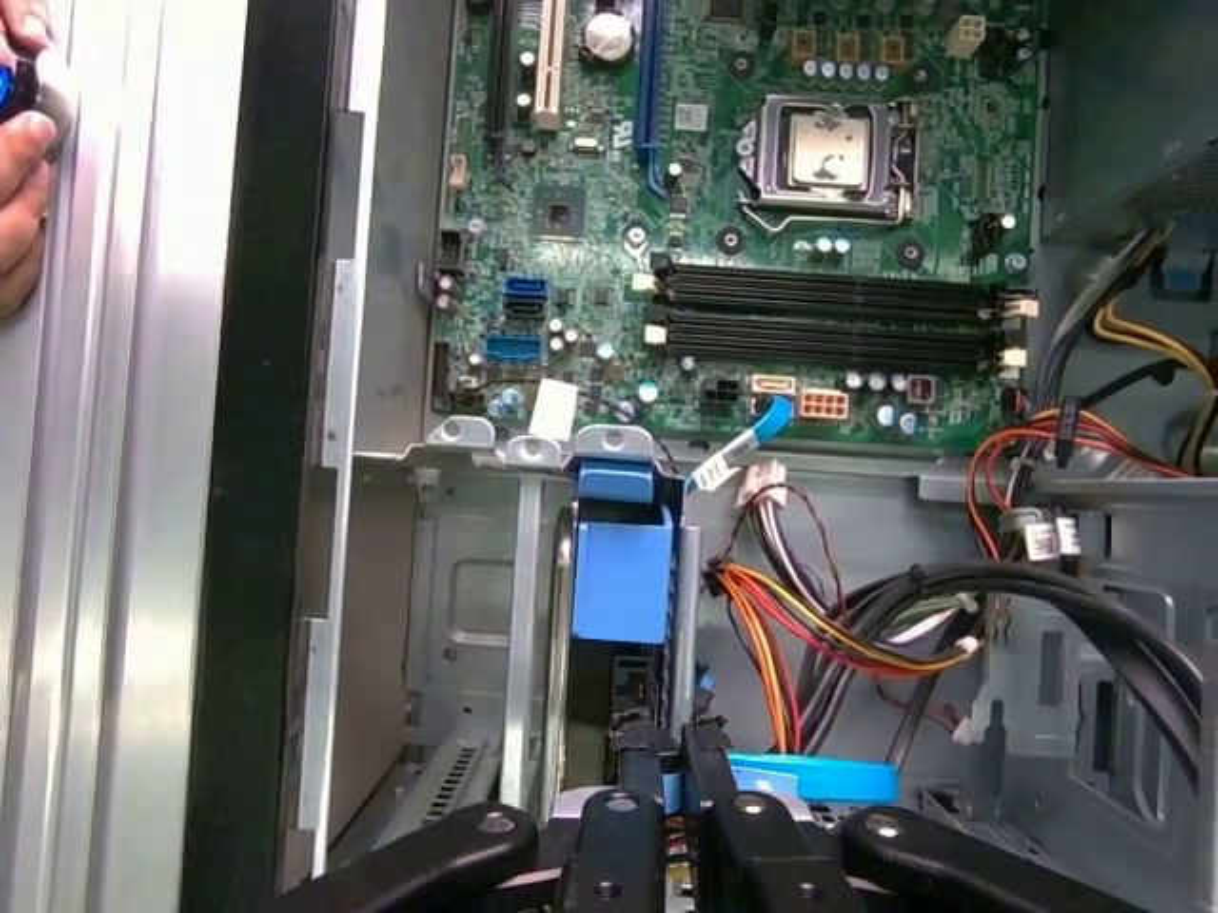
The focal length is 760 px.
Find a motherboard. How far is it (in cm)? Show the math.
Pixel: (716, 208)
Edge pixels: (442, 214), (1031, 227)
Span in the image = sqrt((1031 - 442)^2 + (227 - 214)^2) = 589 px
Physical span ≈ 24.9 cm
Depth = focal length * physical span / span in the image = 760 * 24.9 / 589 = 32.1 cm
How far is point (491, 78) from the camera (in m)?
0.31
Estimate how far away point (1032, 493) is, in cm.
29.0
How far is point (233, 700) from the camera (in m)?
0.15
